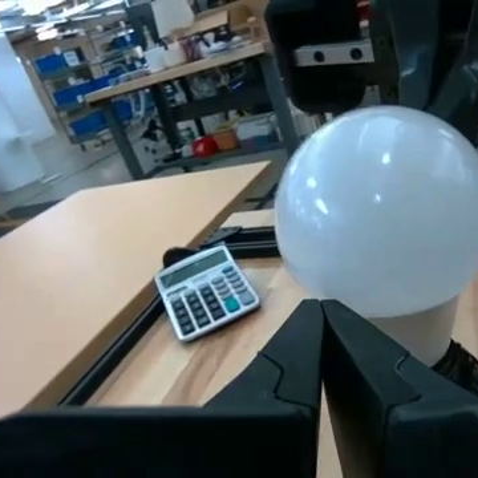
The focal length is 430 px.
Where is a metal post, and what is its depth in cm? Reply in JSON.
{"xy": [121, 138], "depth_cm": 298.0}
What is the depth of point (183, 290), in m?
0.633
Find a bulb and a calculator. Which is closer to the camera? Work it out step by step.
Bulb: pixel (387, 198), depth ≈ 12.0 cm
Calculator: pixel (206, 291), depth ≈ 62.1 cm
Comparison: 12.0 < 62.1
Closer: bulb
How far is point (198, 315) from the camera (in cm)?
58.3
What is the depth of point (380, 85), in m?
0.213
